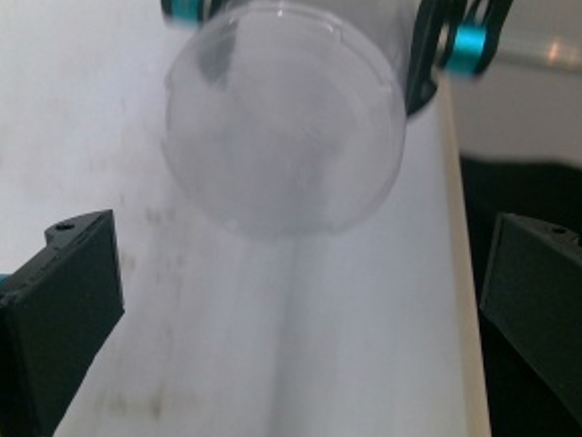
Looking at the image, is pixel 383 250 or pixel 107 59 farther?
pixel 107 59

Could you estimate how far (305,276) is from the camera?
0.228m

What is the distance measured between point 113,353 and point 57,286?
144 mm

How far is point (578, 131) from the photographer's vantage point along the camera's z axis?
44.85 inches

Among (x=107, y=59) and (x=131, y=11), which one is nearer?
(x=107, y=59)

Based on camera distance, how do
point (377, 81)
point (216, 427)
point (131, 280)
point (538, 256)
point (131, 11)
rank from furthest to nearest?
point (131, 11) > point (131, 280) > point (216, 427) > point (377, 81) > point (538, 256)

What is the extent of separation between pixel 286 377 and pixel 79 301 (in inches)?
5.52

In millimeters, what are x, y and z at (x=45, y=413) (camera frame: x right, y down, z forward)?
(-41, 33, 70)

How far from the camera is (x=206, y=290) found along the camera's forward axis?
22.0 cm

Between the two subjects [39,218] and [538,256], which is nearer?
[538,256]

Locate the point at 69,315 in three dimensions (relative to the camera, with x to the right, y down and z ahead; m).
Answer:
(-0.041, 0.018, 0.079)

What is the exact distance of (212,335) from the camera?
210 mm

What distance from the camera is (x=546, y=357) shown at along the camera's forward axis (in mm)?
87

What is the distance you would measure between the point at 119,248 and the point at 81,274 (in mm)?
152

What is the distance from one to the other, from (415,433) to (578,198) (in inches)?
11.37

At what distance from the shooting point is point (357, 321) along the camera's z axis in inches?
8.63

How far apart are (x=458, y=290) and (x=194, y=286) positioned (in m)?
0.136

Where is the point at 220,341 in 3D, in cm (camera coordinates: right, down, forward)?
(-3.4, 6.0, 20.9)

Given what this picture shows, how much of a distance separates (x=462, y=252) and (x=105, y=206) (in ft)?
0.647

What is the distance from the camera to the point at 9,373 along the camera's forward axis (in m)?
0.064

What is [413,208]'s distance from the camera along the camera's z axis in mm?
253

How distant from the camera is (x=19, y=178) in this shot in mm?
242

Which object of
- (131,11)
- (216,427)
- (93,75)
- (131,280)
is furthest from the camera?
(131,11)
